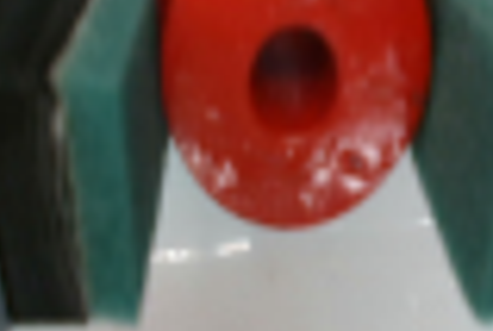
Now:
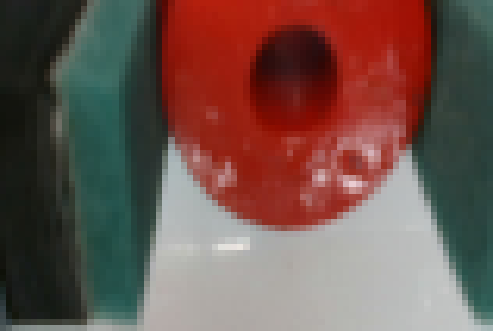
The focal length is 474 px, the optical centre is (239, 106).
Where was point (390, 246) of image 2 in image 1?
[398, 245]
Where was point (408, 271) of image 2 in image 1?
[417, 270]
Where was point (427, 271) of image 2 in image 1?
[436, 269]
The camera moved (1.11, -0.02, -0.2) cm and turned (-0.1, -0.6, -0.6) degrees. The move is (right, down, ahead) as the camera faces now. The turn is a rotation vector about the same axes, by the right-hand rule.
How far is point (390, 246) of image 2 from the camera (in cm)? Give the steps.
In image 1: (398, 245)
Lens distortion: too large to triangulate
Depth ≈ 40.1 cm
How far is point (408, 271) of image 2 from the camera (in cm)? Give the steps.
In image 1: (417, 270)
Lens distortion: too large to triangulate
Depth ≈ 40.7 cm
